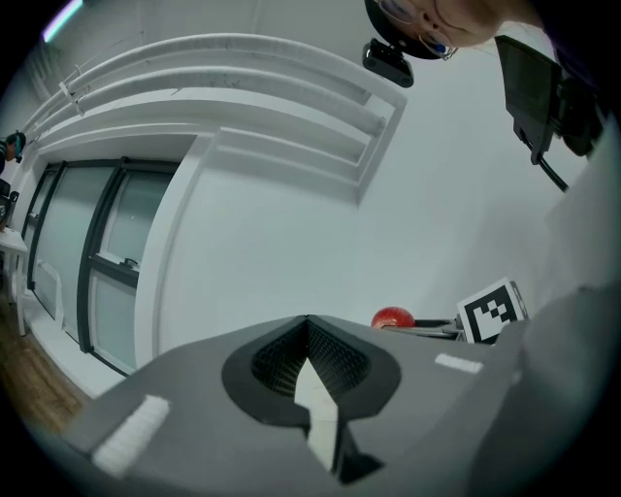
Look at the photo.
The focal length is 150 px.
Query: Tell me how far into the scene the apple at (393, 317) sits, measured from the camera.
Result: 19.6 cm
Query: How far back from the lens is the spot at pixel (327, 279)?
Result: 69.6 cm
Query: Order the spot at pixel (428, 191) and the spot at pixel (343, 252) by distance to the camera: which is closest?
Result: the spot at pixel (428, 191)
